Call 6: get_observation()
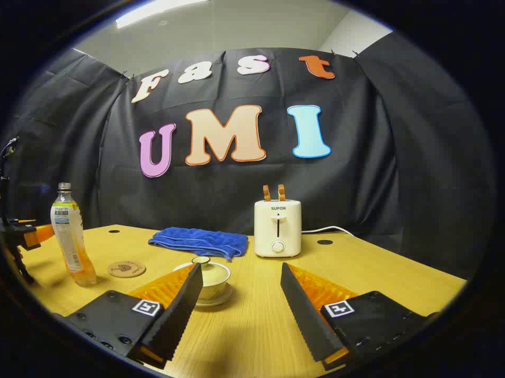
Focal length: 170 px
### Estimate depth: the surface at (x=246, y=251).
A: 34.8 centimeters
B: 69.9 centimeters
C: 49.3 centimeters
C

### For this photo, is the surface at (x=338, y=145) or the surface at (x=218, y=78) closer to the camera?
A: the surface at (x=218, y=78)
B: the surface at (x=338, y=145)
B

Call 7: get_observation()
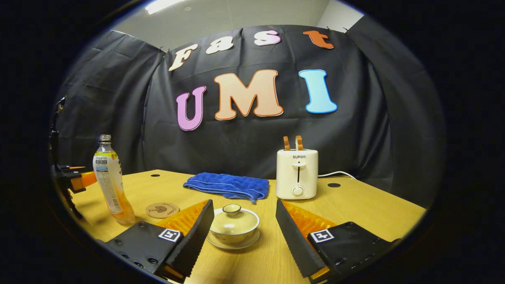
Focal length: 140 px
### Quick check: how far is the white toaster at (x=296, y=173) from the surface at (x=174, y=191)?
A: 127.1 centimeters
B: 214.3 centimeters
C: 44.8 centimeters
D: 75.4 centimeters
C

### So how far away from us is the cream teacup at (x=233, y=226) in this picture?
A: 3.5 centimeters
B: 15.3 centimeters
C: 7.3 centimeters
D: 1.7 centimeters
B

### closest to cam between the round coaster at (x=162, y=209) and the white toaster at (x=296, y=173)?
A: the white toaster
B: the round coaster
B

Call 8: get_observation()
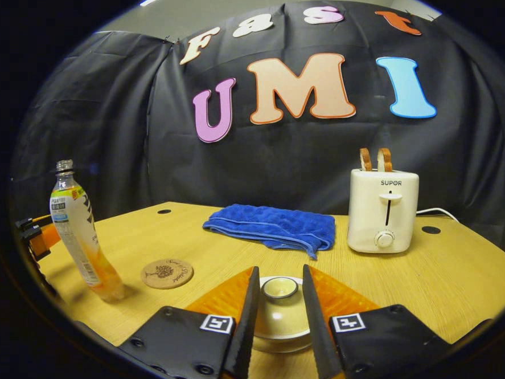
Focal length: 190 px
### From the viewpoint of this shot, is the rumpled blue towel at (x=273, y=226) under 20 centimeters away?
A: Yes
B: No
B

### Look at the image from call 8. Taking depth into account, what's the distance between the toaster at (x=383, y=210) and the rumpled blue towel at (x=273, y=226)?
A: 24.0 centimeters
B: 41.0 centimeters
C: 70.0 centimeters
A

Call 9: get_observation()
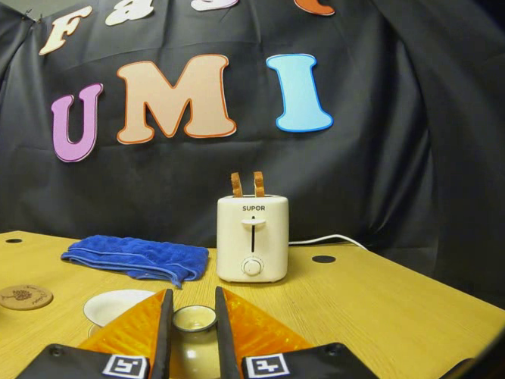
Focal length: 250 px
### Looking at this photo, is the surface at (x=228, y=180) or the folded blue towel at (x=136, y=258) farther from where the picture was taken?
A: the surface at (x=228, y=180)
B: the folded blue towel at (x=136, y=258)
A

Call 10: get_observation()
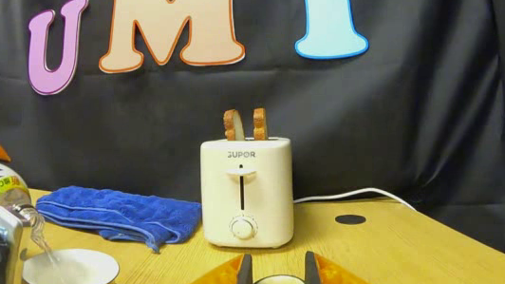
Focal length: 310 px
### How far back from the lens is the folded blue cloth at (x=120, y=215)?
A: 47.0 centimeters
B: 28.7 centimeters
A

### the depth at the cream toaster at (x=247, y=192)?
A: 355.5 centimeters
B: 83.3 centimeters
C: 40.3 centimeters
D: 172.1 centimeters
C

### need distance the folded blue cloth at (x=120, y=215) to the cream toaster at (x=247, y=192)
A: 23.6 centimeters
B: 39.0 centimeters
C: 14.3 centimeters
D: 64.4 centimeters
A

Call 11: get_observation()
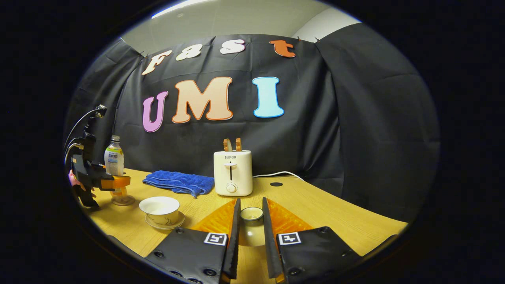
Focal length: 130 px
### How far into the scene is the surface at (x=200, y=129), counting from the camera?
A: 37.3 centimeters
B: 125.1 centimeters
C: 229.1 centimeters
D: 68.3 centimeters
D

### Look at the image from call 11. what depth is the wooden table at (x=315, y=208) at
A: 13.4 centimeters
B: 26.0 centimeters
B

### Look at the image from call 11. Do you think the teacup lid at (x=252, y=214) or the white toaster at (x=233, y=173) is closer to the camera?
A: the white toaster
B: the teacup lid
B

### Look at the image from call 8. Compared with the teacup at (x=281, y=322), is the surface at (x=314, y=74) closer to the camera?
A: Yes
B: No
B

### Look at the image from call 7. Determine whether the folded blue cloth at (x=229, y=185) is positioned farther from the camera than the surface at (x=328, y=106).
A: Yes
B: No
B

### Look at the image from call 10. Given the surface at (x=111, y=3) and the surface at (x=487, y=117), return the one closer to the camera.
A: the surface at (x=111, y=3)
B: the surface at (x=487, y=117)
B

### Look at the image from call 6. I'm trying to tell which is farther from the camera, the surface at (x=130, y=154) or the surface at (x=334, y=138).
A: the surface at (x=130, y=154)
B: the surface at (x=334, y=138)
A

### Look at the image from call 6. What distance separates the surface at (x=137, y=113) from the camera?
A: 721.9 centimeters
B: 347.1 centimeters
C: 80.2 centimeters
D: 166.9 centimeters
C

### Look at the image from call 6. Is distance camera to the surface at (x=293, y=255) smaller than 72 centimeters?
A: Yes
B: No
A

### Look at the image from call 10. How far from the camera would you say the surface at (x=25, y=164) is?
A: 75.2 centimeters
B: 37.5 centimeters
A

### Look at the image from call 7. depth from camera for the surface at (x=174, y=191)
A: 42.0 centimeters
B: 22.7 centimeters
A

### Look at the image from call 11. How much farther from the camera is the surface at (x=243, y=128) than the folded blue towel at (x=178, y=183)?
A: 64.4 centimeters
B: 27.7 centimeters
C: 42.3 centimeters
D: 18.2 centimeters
B

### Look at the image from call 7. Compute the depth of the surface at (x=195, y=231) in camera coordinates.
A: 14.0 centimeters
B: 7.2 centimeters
B

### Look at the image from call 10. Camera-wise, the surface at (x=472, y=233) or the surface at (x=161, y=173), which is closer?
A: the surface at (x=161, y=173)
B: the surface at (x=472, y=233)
B

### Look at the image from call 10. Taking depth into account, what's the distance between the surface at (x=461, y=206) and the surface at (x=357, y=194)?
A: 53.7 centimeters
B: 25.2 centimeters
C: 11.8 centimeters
B

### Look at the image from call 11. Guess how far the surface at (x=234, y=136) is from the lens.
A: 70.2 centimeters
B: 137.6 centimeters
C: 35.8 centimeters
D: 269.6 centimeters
A

